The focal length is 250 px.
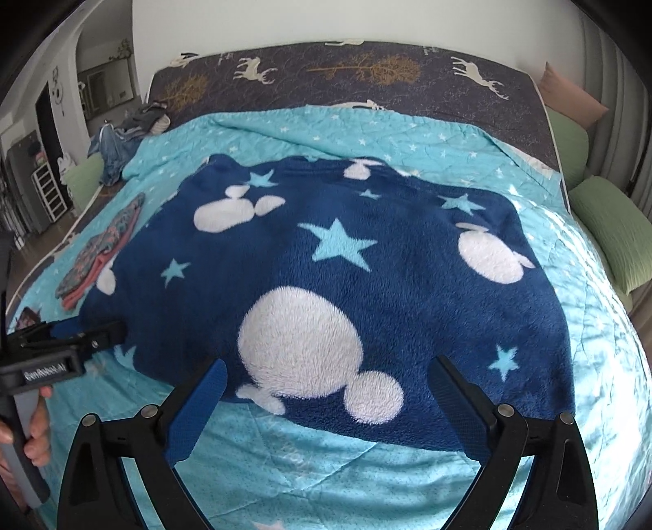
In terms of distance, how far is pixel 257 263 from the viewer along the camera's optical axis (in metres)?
0.165

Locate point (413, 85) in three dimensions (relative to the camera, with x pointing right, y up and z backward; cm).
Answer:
(31.5, 73.8, -66.2)

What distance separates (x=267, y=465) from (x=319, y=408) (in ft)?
0.180

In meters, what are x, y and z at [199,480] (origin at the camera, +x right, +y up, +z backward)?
(-0.081, -0.123, -0.108)

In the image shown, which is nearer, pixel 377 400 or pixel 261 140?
pixel 377 400

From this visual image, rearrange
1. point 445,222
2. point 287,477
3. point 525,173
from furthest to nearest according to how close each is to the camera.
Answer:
1. point 525,173
2. point 445,222
3. point 287,477

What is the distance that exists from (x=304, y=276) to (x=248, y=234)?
0.233 feet

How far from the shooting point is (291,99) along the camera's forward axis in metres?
0.740

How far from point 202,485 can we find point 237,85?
1.254 metres

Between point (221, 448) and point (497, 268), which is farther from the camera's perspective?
point (497, 268)

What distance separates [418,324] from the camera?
143 mm

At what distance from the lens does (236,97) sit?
78.9cm

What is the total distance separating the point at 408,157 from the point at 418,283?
578mm

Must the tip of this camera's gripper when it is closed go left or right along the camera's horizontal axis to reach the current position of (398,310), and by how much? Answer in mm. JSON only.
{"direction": "right", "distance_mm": 41}

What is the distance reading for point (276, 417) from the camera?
143 millimetres

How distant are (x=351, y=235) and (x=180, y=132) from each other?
3.522ft

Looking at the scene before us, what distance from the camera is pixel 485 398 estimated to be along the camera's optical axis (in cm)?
7.2

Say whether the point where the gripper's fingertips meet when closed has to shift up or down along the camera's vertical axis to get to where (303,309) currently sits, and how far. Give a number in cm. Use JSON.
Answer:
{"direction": "up", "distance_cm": 2.4}

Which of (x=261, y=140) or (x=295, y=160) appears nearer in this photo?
(x=295, y=160)

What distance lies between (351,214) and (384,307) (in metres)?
0.092

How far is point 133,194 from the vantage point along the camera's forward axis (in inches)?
24.39

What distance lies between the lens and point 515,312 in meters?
0.139

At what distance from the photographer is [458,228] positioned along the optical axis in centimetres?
19.0

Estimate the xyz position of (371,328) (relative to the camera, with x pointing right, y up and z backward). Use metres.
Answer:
(0.025, -0.024, -0.143)

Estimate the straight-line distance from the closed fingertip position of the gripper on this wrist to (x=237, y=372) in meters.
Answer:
0.054

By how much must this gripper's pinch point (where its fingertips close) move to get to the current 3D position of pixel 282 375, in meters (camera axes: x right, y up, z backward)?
(-0.026, -0.011, 0.002)

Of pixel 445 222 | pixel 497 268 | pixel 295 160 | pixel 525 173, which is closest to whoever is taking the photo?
pixel 497 268
